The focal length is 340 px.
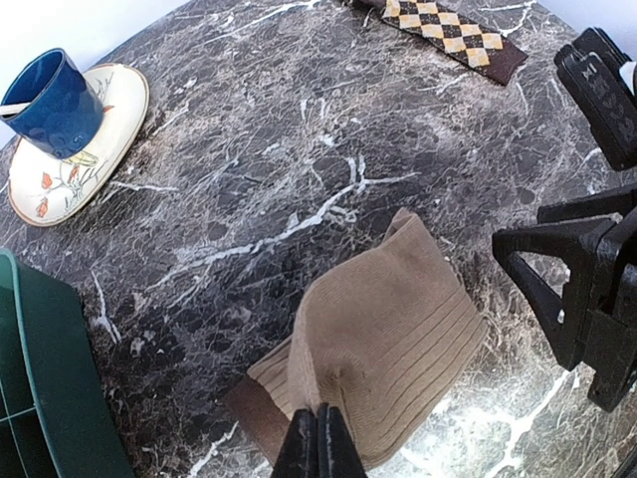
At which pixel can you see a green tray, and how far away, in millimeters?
(40, 398), 148 millimeters

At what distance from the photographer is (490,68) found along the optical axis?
27.5 centimetres

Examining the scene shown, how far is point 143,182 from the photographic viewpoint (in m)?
0.280

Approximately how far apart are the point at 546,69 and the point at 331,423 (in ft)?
1.304

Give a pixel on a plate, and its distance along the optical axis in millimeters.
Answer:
(105, 134), 293 millimeters

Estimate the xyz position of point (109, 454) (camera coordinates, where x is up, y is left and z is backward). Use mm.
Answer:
(-156, 146, -186)

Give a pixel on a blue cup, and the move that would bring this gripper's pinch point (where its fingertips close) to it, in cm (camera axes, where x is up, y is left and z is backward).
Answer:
(49, 100), offset (17.4, 23.0, -13.0)

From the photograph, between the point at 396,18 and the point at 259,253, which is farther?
the point at 396,18

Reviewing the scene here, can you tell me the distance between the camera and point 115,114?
0.299 meters

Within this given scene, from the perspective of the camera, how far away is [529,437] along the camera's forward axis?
182 mm

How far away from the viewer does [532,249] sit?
5.32 inches

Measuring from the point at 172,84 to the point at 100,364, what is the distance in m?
0.282

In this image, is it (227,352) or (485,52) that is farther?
(485,52)

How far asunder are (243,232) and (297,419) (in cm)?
18.8

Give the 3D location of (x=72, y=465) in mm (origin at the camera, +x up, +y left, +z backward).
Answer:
(-139, 147, -143)

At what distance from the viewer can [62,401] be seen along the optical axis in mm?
168

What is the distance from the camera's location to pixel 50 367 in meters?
0.173

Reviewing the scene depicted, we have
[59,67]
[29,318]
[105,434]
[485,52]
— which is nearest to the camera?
[29,318]

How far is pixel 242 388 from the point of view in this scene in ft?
0.699

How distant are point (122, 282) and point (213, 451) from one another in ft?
0.496

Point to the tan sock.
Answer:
[388, 334]
